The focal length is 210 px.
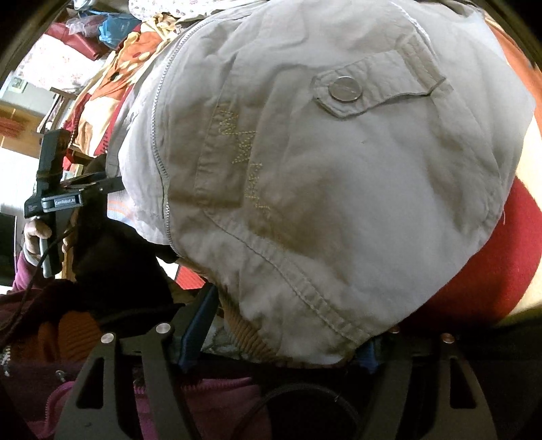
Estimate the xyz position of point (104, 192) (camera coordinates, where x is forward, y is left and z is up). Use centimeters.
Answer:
(19.6, 21.5, 5.0)

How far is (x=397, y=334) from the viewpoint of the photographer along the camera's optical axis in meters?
0.070

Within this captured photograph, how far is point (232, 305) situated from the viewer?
0.110m

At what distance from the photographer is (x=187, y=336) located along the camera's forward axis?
7.1 cm

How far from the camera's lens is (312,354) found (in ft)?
0.279

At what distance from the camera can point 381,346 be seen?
0.067 meters

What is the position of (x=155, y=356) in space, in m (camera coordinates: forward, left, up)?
(0.056, 0.043, -0.045)

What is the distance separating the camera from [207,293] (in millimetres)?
101

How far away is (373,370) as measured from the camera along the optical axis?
5.9cm

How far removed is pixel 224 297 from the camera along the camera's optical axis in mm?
113

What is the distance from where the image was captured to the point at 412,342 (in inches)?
2.49

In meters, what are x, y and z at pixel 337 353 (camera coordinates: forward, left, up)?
(0.080, -0.028, -0.055)
